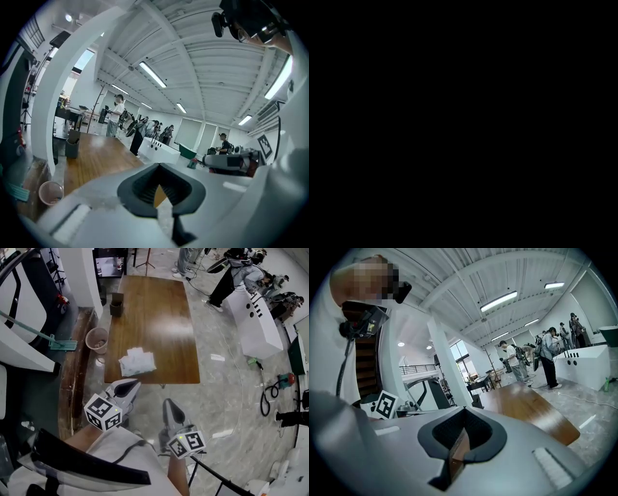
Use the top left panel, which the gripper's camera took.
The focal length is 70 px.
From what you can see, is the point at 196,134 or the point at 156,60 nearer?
the point at 156,60

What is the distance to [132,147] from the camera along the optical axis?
2.007 meters

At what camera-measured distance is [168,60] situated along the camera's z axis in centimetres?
153.6

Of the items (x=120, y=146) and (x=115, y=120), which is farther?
(x=115, y=120)

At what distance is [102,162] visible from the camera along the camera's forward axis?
406 millimetres

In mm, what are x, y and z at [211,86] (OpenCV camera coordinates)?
(1724, -1207, 1784)

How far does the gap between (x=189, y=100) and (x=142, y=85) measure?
233.2 centimetres

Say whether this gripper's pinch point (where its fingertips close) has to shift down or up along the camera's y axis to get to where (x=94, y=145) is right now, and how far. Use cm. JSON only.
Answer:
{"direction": "down", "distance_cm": 13.5}

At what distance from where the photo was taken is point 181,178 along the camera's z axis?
64 mm

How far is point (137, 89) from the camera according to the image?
387.4 centimetres

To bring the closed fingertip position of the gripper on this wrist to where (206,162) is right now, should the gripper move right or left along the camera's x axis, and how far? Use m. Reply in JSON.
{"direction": "right", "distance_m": 0.099}

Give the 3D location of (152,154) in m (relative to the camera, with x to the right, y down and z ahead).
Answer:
(-0.126, 0.961, 2.284)

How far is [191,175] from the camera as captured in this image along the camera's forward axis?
0.210 ft

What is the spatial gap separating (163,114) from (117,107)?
10.583 ft

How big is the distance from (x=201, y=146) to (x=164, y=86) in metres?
3.926

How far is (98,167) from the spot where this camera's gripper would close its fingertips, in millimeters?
487

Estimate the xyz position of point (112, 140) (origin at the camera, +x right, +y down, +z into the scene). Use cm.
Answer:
(-56.2, 19.9, 85.3)

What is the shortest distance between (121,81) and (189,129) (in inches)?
191.34

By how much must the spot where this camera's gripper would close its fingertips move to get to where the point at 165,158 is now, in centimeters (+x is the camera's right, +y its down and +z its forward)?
(26.5, 93.8, 194.2)

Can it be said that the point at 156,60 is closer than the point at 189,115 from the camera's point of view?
Yes

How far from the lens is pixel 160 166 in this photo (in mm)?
94

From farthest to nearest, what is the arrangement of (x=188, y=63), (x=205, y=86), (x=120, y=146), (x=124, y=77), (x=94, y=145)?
1. (x=124, y=77)
2. (x=205, y=86)
3. (x=188, y=63)
4. (x=120, y=146)
5. (x=94, y=145)

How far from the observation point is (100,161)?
405 mm

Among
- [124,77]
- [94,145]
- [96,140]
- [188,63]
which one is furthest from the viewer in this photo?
[124,77]

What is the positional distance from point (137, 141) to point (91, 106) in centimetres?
439.0

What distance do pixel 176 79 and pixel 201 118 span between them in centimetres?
301.0

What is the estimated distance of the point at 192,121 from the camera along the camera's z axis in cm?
431.7
